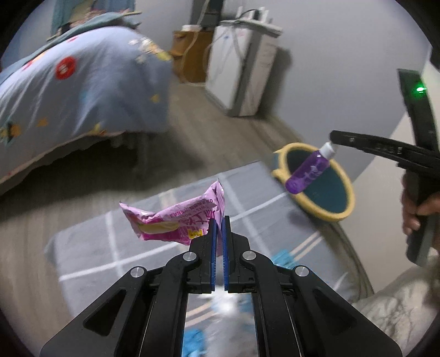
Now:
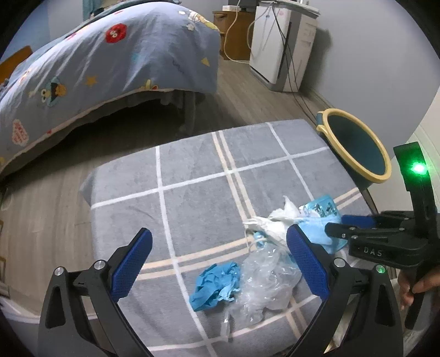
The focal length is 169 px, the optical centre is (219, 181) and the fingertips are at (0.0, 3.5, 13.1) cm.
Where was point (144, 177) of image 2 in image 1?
[100, 249]
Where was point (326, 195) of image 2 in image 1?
[283, 249]
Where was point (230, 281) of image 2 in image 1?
[196, 346]
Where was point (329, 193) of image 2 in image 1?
[287, 246]
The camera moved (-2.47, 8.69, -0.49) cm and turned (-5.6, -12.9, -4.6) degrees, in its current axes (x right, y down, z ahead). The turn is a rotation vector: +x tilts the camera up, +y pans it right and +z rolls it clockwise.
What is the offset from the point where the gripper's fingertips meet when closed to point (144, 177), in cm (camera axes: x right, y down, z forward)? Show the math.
Same point in image 1: (100, 249)
Lens distortion: too large to triangulate
Depth ~ 27.7 cm
Right of the camera ~ -13.3 cm
Down from the camera ~ -0.7 cm
Offset = (right, down, depth) - fingertips = (-13.3, -0.7, 27.7) - (0.0, 3.5, 13.1) = (-13.3, -4.2, 14.6) cm
Between the fingers? no
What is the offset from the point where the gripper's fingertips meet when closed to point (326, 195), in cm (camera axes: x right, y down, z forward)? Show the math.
Same point in image 1: (283, 249)
Lens distortion: too large to triangulate
Depth ~ 26.5 cm
Right of the camera ~ 19.4 cm
Down from the camera ~ 2.6 cm
Offset = (right, down, depth) - fingertips = (19.4, 2.6, 26.5) - (0.0, 3.5, 13.1) = (19.4, -0.9, 13.4) cm
Between the fingers? no
